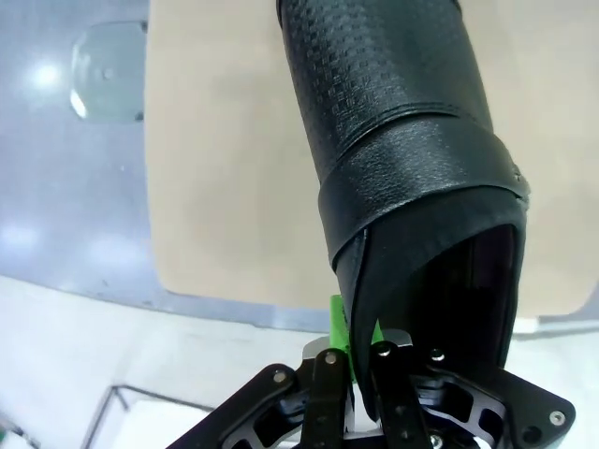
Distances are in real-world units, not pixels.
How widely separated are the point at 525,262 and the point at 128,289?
162.2 centimetres

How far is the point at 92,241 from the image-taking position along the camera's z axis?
1.387 metres

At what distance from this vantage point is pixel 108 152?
1.200m

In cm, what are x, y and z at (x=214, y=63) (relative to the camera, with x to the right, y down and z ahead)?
(-7.4, -14.4, 26.2)

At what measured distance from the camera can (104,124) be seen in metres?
1.149

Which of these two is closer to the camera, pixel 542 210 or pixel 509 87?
pixel 509 87

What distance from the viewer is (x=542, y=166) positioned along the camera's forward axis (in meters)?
0.296

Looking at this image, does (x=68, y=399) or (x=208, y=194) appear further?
(x=68, y=399)

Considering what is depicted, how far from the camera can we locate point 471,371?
0.089 m

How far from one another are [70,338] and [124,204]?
1.063m

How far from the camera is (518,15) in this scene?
22.8cm

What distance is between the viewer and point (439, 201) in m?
0.085

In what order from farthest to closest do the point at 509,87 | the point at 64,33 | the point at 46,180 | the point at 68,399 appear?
the point at 68,399 > the point at 46,180 > the point at 64,33 > the point at 509,87

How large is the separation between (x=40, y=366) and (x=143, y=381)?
0.946 m

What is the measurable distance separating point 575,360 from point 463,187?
2150mm

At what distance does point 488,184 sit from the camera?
0.280ft

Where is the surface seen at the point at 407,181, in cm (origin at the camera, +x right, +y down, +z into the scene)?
(2.9, -1.3, 8.8)

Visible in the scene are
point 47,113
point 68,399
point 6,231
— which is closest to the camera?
point 47,113

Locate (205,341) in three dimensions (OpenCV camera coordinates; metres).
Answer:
(-0.475, 0.553, 1.588)

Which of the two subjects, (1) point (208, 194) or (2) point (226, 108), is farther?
(1) point (208, 194)

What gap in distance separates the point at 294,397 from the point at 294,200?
23.6 cm

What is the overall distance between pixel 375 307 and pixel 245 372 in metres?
1.781

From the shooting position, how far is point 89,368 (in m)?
1.780
